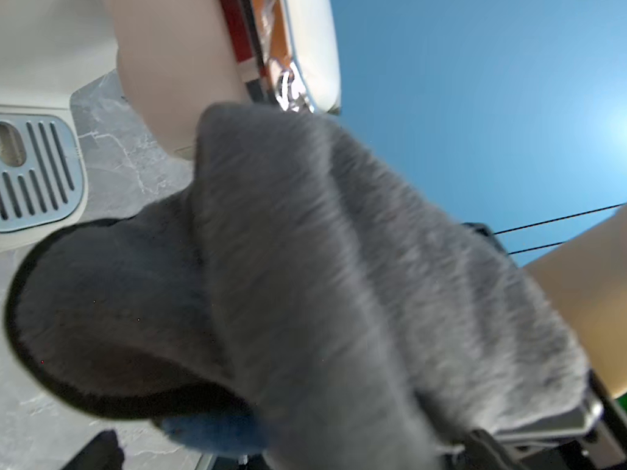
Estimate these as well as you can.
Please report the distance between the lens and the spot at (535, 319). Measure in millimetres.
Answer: 99 mm.
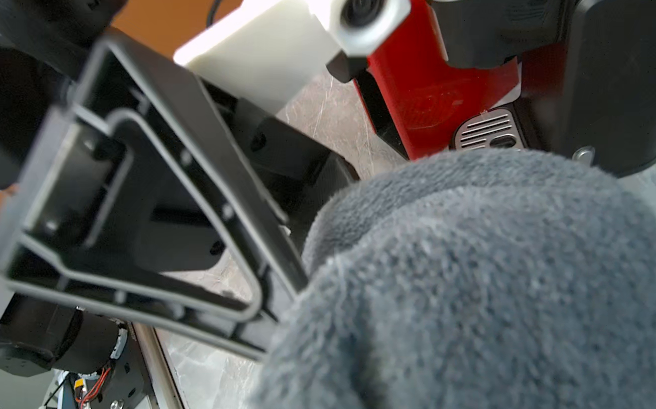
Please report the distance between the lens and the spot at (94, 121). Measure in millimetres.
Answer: 94 mm.
